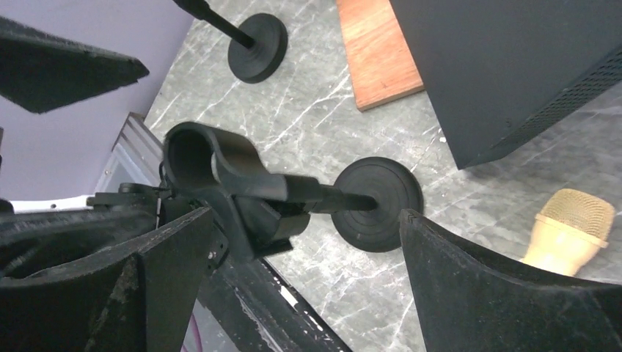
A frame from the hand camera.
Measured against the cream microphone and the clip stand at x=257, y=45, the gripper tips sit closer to the cream microphone.
